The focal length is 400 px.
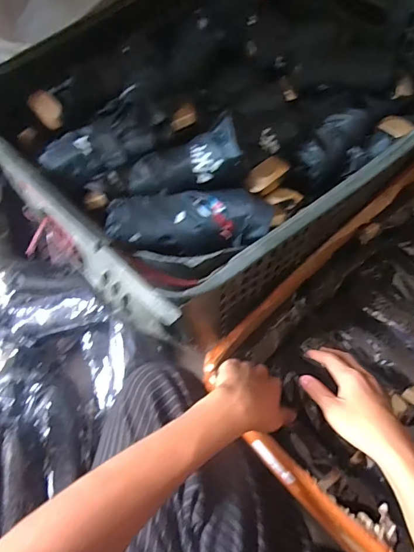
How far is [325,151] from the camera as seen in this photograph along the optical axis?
441mm

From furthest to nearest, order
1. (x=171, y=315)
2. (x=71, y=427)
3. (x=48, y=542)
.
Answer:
(x=71, y=427) > (x=171, y=315) > (x=48, y=542)

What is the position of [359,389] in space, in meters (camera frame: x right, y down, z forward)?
(0.160, 0.119, 0.416)

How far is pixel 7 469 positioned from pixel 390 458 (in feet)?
1.44

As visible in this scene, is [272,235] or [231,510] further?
[231,510]

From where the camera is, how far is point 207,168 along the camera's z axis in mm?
379

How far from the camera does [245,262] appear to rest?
36.3 centimetres

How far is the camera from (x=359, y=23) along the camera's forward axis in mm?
554

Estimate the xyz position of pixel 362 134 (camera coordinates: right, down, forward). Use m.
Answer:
(0.190, -0.173, 0.484)

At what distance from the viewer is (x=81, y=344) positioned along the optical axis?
62.0 cm

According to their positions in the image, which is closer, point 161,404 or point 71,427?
point 161,404

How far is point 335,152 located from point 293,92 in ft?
0.47

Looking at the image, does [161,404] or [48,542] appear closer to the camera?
[48,542]

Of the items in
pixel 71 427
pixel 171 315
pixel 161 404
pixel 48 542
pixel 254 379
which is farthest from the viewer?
pixel 71 427

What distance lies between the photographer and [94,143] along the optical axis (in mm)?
405

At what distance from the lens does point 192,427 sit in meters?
0.35

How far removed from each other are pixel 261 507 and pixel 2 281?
493 mm

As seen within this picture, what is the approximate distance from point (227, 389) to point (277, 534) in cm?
21.0

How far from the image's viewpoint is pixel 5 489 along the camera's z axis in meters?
0.48

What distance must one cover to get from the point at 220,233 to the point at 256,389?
16.4 centimetres

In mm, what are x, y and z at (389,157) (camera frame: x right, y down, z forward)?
(189, -123, 411)

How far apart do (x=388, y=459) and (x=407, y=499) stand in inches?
1.35

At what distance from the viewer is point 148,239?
374 mm
